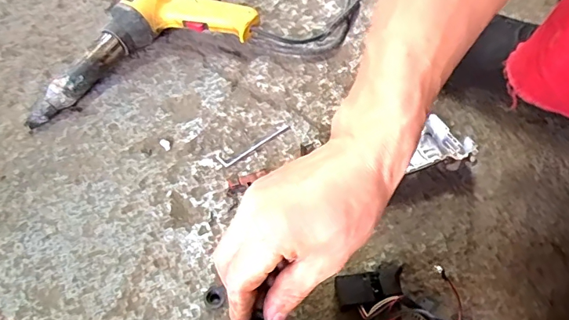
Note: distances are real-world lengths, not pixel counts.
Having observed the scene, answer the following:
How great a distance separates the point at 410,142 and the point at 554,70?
144mm

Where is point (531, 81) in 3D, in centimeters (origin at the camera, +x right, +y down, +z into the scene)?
(20.1, -6.4, 36.5)

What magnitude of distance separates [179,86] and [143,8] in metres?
0.110

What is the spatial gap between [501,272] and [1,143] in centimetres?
53.0

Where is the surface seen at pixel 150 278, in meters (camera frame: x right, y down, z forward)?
(-0.119, 0.105, 0.396)

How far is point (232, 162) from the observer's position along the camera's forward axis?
18.68 inches

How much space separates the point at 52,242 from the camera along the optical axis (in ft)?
1.377

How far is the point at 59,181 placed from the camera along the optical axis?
0.462 metres

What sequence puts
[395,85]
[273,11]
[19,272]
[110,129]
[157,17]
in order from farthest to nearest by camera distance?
[273,11], [157,17], [110,129], [19,272], [395,85]

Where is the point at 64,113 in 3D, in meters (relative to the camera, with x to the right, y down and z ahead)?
(-0.256, -0.054, 0.521)

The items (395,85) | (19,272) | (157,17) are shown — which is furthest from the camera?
(157,17)

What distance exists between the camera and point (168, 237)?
42.2 cm

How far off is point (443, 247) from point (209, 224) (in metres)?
0.219

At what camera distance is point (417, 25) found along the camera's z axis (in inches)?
11.46

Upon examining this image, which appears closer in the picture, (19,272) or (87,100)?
(19,272)

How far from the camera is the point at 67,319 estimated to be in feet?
1.234

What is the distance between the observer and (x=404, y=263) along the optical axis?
0.402 metres

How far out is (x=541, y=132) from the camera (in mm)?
496

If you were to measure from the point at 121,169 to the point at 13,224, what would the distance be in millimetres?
112

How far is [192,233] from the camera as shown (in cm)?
42.6

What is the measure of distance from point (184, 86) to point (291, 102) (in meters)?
0.132

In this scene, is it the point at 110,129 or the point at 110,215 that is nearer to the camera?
the point at 110,215

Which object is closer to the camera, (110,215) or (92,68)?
(110,215)
